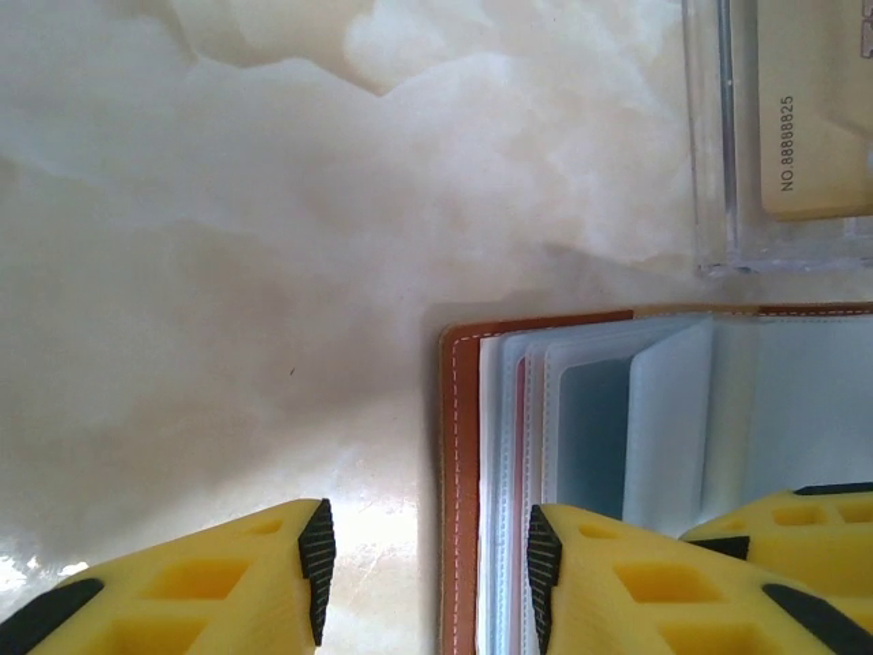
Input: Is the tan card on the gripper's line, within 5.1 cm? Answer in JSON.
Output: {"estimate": false}
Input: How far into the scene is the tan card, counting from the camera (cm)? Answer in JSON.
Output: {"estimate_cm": 13.5}
